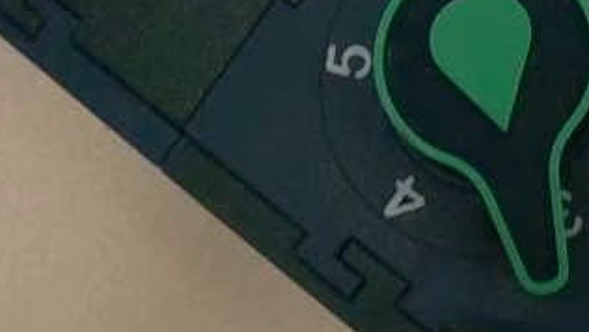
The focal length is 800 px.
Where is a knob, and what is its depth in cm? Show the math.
Pixel: (493, 94)
Opposite edges: (377, 94), (578, 128)
Span in the image = √((578 - 377)² + (128 - 94)²) = 204 px
Physical span ≈ 3.6 cm
Depth = focal length · physical span / span in the image = 800 · 3.6 / 204 = 14.1 cm
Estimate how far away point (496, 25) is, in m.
0.139
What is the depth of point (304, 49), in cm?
17.0
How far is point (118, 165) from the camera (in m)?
0.279
